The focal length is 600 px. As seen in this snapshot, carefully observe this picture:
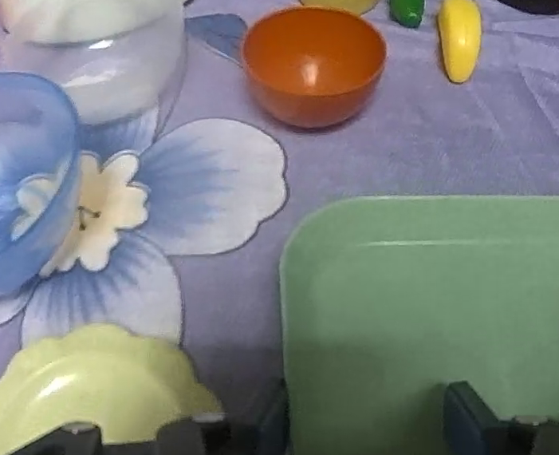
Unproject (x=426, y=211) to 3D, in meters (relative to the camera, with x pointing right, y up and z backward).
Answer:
(0.050, 0.006, -0.198)

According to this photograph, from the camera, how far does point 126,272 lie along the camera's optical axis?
0.23 m

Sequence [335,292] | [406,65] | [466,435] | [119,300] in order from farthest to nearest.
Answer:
[406,65] → [119,300] → [335,292] → [466,435]

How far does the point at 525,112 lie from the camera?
0.28 m

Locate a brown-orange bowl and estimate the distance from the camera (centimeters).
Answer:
(314,65), 27.9 centimeters

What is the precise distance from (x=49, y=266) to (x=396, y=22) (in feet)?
0.74

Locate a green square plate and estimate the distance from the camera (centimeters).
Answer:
(464, 281), 19.1 centimeters

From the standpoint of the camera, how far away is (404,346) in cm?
17.7

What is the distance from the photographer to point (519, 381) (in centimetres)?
16.8

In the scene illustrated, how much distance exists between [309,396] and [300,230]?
0.05 metres

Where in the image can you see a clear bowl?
[121,65]

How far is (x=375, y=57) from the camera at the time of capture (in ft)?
0.85

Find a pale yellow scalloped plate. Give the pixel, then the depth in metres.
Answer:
(89, 385), 0.197 metres

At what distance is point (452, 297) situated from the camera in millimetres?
187

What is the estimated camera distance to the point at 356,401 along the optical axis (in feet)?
0.55

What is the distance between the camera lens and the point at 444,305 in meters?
0.19

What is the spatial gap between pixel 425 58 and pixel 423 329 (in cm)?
17.7

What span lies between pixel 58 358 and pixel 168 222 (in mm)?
74

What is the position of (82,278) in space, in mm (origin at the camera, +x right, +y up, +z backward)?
(-80, -20, -230)

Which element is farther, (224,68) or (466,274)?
(224,68)

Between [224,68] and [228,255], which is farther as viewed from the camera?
[224,68]
